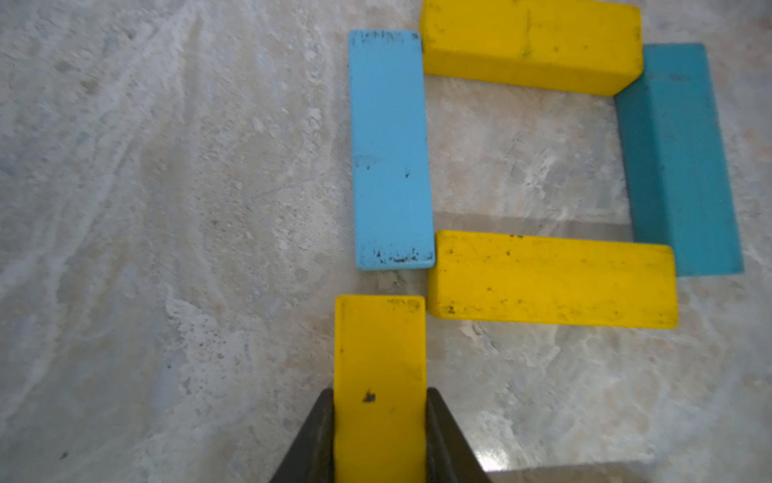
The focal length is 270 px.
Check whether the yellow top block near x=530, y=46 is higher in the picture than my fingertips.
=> Yes.
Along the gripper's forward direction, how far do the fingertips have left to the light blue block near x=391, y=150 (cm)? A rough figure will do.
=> That'd be 4cm.
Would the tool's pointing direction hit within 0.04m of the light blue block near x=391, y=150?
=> no
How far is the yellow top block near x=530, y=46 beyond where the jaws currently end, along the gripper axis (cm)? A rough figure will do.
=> 7cm in the pointing direction.
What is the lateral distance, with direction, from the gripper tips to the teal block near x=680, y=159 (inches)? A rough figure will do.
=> Best guess: 5in right.
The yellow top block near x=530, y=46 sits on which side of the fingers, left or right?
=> Right, that's it.
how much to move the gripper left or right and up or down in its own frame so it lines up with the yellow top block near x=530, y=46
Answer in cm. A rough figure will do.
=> Move the gripper 6cm right and 11cm up.
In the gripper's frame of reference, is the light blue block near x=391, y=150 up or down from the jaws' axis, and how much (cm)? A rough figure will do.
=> Move the gripper 7cm up.
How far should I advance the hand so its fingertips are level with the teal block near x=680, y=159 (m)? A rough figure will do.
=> 0.05m.
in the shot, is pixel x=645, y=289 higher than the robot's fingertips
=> Yes.
